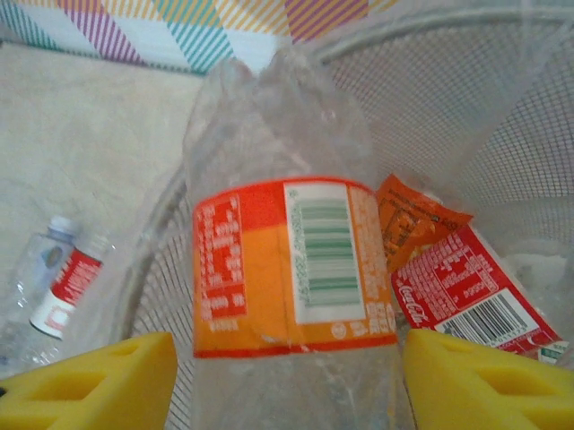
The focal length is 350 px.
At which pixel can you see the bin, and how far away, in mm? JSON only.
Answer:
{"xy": [507, 134], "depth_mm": 187}

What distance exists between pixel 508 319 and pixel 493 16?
4.81 inches

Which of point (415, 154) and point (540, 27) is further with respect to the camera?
point (415, 154)

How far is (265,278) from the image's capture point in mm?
88

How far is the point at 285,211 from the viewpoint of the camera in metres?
0.092

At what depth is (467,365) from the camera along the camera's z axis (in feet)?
0.227

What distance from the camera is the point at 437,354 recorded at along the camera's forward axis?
0.075 meters

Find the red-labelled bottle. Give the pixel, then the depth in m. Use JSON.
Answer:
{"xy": [466, 300], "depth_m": 0.147}

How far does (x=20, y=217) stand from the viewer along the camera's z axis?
49.7cm

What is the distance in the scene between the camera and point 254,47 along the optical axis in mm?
439

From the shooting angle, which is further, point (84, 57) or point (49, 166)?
point (84, 57)

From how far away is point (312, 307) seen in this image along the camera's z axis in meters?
0.085

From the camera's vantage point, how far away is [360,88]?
163 millimetres

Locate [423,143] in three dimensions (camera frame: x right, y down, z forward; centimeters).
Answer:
(8.0, -4.1, 20.0)

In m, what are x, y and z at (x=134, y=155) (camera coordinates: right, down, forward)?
(-0.207, -0.085, 0.491)

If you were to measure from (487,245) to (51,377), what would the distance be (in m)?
0.163

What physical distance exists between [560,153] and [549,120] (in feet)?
0.070

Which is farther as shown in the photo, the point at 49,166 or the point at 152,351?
the point at 49,166

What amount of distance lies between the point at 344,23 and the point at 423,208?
0.250 meters
